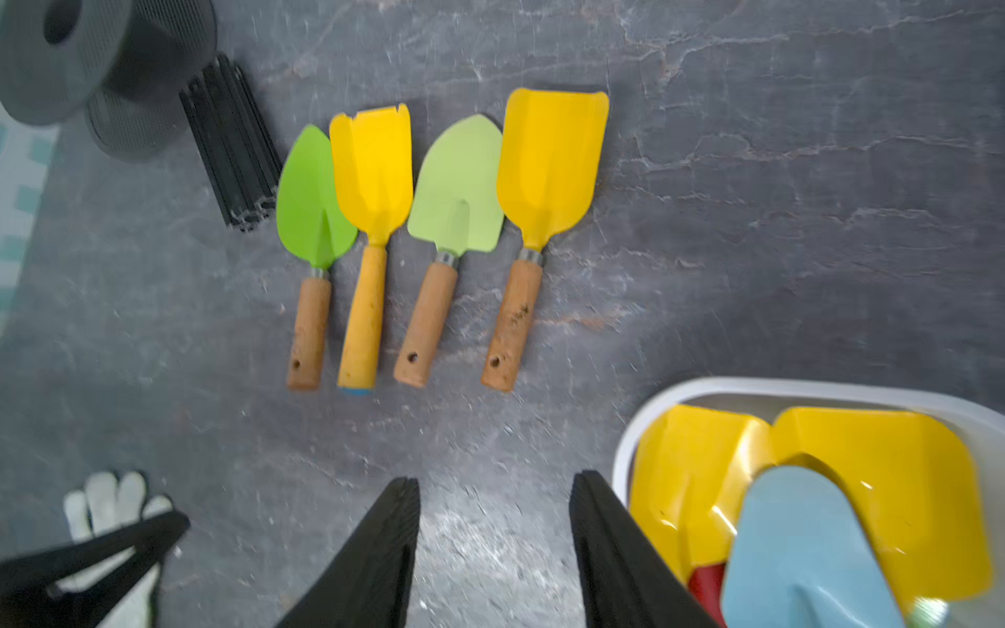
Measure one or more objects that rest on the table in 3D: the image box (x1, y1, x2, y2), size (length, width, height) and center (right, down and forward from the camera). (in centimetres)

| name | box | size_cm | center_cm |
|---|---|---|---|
| green trowel | [394, 115, 504, 387] | [18.5, 6.9, 3.6] | [-4.1, -4.8, 25.0] |
| green trowel | [276, 126, 358, 390] | [19.3, 6.1, 3.3] | [-15.3, -4.5, 27.8] |

